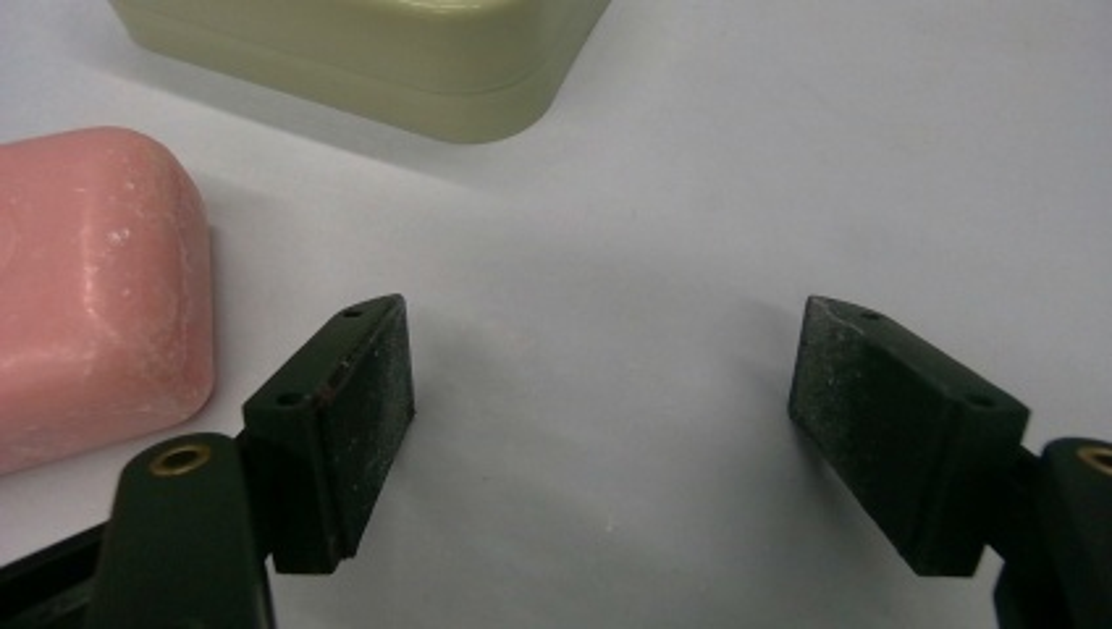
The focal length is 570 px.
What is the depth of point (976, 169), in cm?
13.3
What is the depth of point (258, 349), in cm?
11.0
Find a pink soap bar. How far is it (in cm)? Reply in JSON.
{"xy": [106, 273], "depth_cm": 8.6}
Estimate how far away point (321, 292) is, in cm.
11.6
